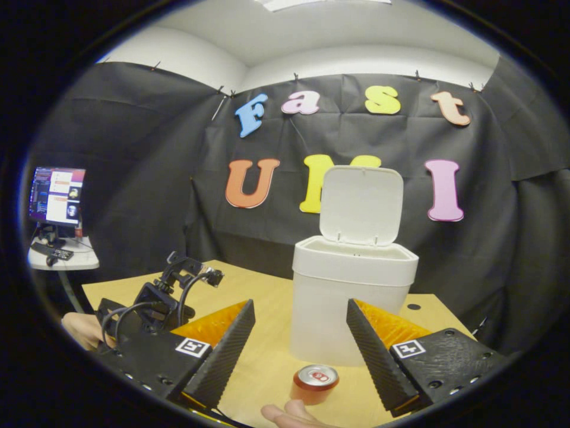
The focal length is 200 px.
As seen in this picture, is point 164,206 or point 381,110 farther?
point 164,206

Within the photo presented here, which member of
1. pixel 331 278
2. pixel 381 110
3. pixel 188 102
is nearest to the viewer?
pixel 331 278

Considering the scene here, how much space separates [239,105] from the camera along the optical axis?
3.691 ft

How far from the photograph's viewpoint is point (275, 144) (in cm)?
97.0

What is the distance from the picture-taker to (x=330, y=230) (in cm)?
44.8

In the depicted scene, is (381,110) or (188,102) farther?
(188,102)

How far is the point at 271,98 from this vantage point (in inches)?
40.95

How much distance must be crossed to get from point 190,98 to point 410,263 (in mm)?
1461

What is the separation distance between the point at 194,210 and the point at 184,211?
0.065 m

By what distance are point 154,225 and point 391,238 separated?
43.21 inches

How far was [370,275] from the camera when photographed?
236 millimetres

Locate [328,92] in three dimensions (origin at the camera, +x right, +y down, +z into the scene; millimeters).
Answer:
(231, -831, 897)

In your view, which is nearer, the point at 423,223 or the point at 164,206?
the point at 423,223

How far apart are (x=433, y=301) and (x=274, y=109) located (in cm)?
141.1

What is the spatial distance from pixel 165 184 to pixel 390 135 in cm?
121.9

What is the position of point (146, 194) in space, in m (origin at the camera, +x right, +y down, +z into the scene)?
(-0.787, -0.130, 0.859)

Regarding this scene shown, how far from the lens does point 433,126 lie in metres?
0.609

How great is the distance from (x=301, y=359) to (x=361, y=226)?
0.377 meters

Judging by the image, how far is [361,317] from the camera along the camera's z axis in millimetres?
103

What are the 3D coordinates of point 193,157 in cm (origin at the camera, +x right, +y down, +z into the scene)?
(-59.3, -40.6, 106.5)

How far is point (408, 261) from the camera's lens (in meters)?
0.221

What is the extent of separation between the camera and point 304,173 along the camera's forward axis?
0.875m

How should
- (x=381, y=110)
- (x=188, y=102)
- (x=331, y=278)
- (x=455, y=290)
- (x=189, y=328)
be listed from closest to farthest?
1. (x=189, y=328)
2. (x=331, y=278)
3. (x=455, y=290)
4. (x=381, y=110)
5. (x=188, y=102)
